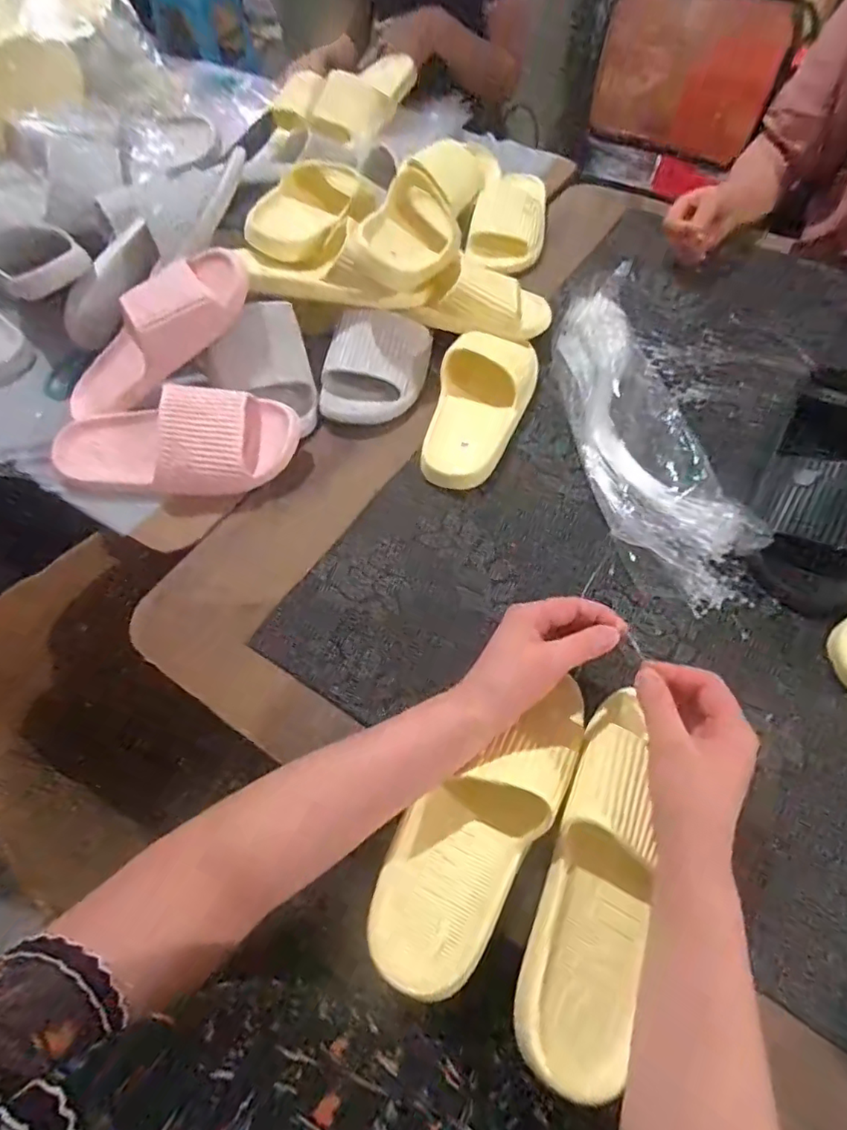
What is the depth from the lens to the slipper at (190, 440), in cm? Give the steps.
Edge pixels: (62, 427), (293, 454)
Actual span parallel to the image plane: about 24.6 cm
Span in pixels = sqrt((293 - 62)^2 + (454 - 427)^2) = 233 px
Focal length: about 570 px
Distance = focal length * actual span / span in pixels = 570 * 24.6 / 233 = 60.2 cm
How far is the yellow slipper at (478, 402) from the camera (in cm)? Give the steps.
Edge pixels: (495, 336), (456, 491)
Actual span parallel to the image plane: about 18.1 cm
Span in pixels = sqrt((495 - 456)^2 + (491 - 336)^2) = 160 px
Distance = focal length * actual span / span in pixels = 570 * 18.1 / 160 = 64.5 cm
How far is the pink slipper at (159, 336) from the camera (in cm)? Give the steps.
Edge pixels: (69, 413), (242, 262)
Actual span parallel to the image plane: about 24.9 cm
Span in pixels = sqrt((242 - 69)^2 + (413 - 262)^2) = 230 px
Distance = focal length * actual span / span in pixels = 570 * 24.9 / 230 = 61.7 cm
